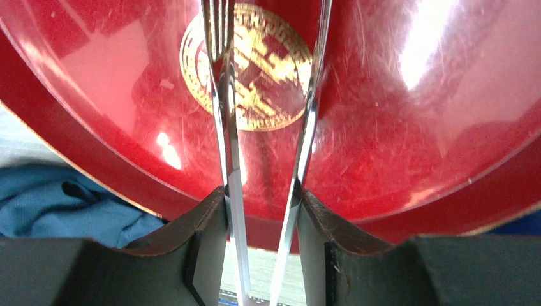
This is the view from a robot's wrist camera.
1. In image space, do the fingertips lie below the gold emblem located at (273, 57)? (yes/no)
Yes.
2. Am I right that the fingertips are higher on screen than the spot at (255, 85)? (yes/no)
No.
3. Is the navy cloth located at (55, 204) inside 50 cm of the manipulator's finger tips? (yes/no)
Yes.
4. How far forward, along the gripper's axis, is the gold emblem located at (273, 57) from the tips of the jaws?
Around 3.6 cm forward.
